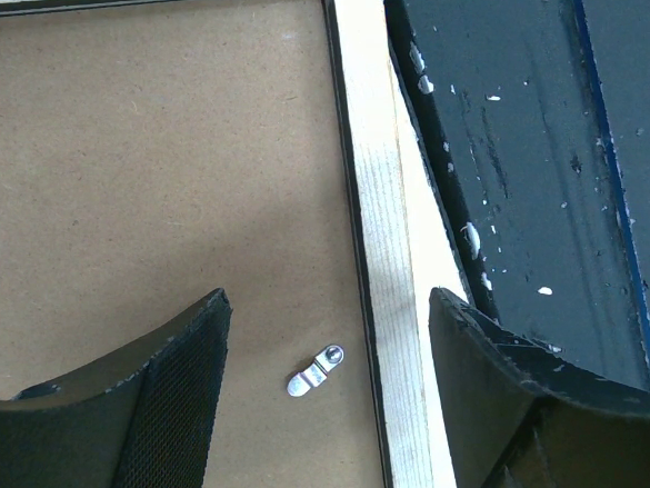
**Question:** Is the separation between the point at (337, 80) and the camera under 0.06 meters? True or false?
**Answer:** False

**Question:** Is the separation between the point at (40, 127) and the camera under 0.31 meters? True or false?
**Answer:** True

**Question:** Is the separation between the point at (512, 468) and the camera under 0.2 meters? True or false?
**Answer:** True

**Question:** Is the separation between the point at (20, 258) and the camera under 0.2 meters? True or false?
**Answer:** True

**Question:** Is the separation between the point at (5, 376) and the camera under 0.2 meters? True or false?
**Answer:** True

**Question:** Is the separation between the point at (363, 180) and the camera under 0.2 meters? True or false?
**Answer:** True

